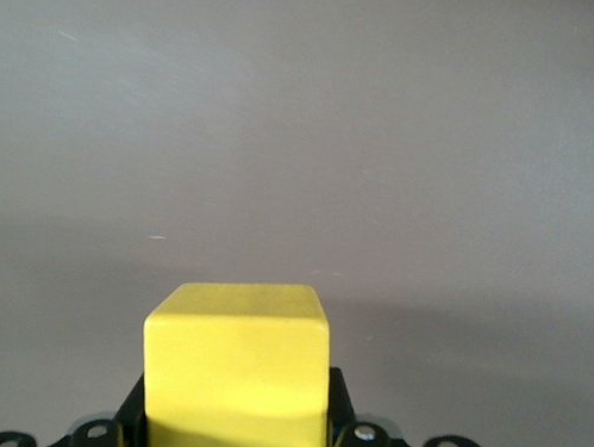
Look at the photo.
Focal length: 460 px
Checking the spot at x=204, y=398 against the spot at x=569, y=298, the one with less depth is the spot at x=204, y=398.
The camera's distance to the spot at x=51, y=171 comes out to 30.1cm.
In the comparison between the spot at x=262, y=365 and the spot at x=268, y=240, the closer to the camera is the spot at x=262, y=365.
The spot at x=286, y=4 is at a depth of 28.4cm.
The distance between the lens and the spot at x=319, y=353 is 12.6cm.
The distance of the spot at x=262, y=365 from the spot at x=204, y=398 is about 1.8cm.
